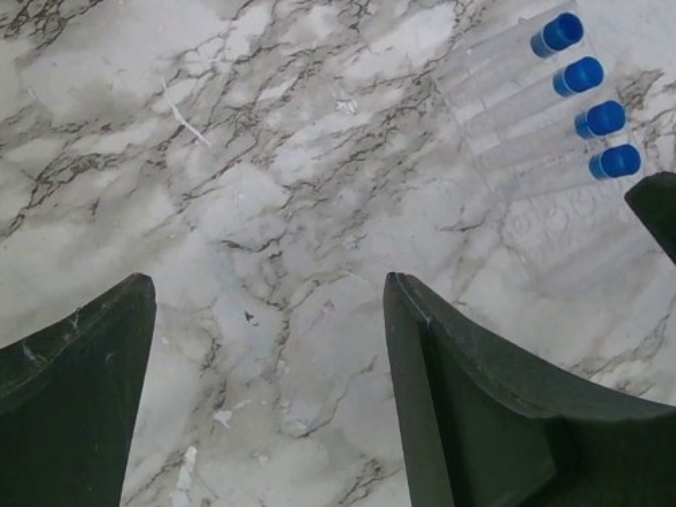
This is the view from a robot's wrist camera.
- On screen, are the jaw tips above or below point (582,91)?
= below
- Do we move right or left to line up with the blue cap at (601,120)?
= right
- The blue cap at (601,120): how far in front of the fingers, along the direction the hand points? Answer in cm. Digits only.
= 9.4
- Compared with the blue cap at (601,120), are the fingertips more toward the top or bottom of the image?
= bottom
